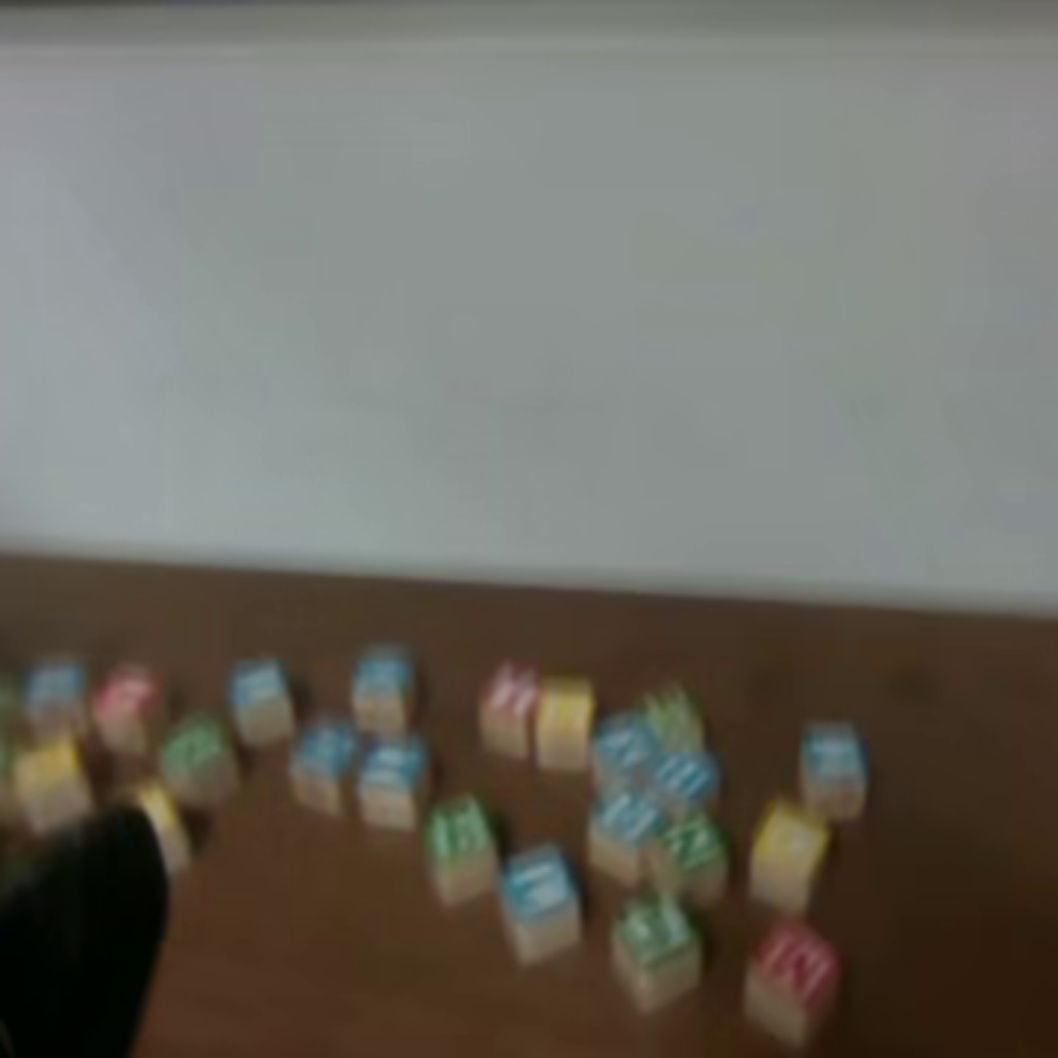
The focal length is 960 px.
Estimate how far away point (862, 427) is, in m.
0.600
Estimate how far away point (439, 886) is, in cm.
47.5
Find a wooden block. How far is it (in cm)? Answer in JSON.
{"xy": [794, 971], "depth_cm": 40.7}
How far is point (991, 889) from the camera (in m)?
0.471
